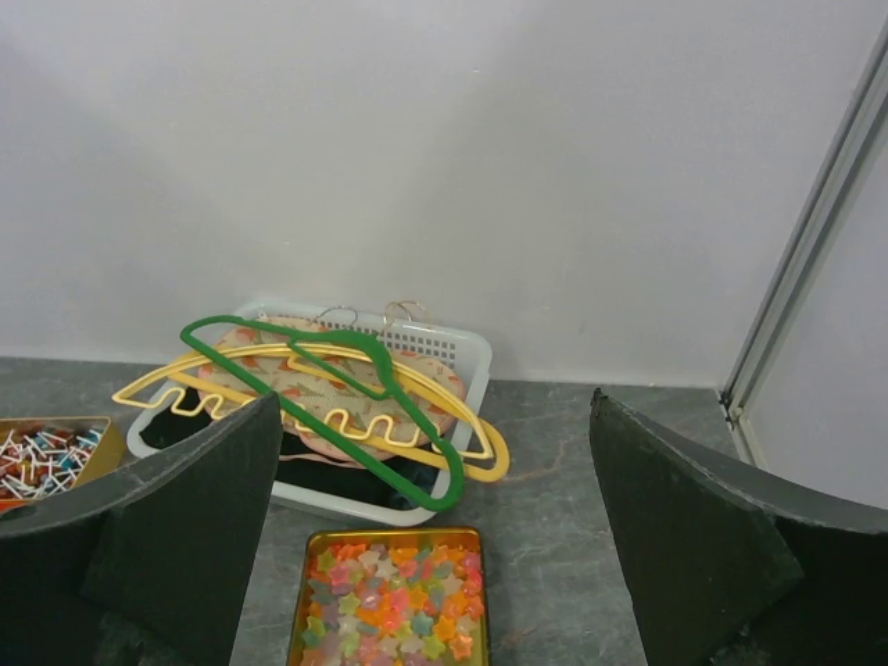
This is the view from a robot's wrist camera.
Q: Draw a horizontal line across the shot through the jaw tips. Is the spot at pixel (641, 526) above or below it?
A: below
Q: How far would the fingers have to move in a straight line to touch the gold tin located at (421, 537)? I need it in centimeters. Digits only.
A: 43.4
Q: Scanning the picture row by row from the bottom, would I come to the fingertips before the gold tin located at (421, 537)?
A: no
